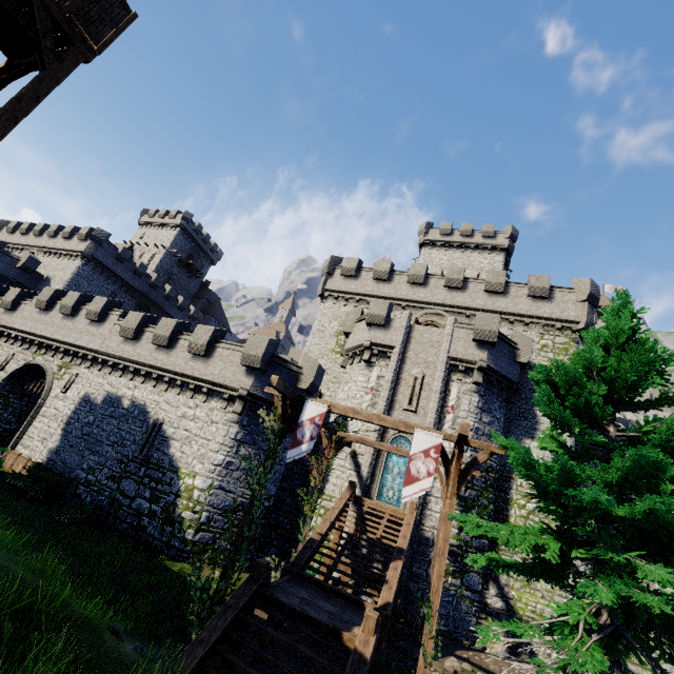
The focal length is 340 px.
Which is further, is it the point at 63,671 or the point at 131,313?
the point at 131,313

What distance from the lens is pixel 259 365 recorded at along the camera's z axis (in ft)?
61.3

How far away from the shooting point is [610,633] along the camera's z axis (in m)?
5.80

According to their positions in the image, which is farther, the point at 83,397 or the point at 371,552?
the point at 83,397

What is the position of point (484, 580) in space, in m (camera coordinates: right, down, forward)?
(7.79, 12.83, 17.73)

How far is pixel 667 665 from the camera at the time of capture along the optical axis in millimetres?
20328

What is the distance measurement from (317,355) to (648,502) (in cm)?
2331

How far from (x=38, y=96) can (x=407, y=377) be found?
19671 mm

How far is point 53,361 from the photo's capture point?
79.4 feet

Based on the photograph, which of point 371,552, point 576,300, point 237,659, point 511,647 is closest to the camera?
point 237,659

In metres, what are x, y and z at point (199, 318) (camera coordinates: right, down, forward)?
(-23.51, -3.15, 57.66)

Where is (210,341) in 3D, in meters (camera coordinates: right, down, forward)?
(-7.70, 0.29, 20.45)

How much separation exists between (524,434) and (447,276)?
504 inches

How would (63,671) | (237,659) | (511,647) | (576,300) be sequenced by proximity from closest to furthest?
(63,671)
(237,659)
(511,647)
(576,300)

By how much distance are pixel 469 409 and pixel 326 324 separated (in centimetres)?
1361

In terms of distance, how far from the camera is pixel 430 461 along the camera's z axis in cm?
969

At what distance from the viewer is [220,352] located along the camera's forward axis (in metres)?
20.3

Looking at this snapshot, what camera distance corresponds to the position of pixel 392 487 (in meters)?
18.9

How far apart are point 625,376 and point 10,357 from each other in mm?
35886

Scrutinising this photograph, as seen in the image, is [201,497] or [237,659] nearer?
[237,659]

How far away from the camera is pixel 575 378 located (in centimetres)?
750

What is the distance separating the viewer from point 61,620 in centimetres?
463

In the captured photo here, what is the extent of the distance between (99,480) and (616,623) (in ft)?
74.1
